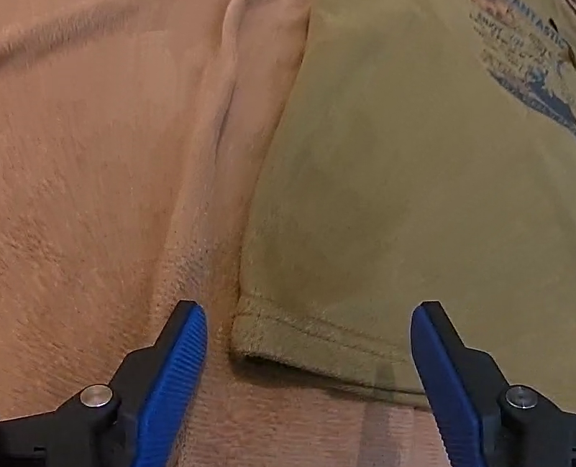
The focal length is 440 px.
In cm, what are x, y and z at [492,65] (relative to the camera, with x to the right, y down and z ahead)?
(16.4, -13.2, 31.0)

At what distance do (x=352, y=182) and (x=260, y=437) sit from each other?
0.104 metres

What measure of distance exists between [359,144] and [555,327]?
16.0cm

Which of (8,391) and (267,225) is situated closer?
(8,391)

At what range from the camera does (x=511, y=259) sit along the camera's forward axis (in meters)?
0.218

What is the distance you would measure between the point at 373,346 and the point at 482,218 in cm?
10.5

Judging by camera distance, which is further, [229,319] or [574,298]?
[574,298]

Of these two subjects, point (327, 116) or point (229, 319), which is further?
point (327, 116)

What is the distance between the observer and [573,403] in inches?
8.22

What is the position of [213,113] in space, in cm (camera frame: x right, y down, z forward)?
(-2.8, -4.5, 16.0)

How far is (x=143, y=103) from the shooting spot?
0.489 feet

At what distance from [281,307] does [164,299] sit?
0.039m

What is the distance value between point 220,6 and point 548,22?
0.507m

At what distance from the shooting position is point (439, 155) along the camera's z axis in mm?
215

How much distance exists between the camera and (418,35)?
0.828ft

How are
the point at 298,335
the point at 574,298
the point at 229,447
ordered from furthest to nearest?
the point at 574,298
the point at 298,335
the point at 229,447

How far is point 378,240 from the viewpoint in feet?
0.569

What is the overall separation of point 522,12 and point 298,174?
446mm

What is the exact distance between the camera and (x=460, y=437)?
0.244 feet

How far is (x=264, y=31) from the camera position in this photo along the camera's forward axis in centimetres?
19.5

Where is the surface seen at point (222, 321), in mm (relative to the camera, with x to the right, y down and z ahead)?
(-20, 28, 136)

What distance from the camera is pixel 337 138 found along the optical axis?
0.597ft

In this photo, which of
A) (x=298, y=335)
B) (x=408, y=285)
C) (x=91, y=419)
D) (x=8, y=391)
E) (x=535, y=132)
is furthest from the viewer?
(x=535, y=132)
